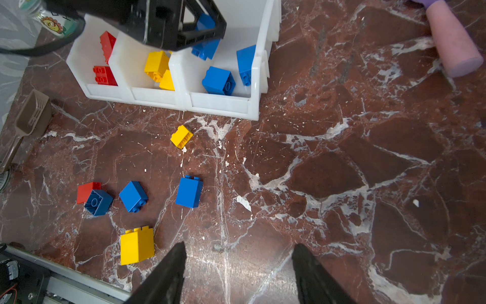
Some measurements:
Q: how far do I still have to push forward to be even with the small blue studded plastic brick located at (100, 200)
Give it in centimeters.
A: Around 17.8 centimeters forward.
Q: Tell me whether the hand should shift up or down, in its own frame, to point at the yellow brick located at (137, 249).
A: For pointing at the yellow brick located at (137, 249), the required vertical shift in the gripper's own frame is down.
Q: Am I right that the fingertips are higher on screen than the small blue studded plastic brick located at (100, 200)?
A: No.
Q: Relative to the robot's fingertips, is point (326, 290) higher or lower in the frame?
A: Point (326, 290) is lower in the frame.
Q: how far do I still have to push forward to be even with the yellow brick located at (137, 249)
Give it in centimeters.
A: Around 10.1 centimeters forward.
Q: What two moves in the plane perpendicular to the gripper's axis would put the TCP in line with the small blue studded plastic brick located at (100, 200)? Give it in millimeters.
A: It's 240 millimeters left and 120 millimeters down in the gripper's frame.
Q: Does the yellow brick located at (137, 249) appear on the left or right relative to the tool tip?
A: Left, judging by the image.
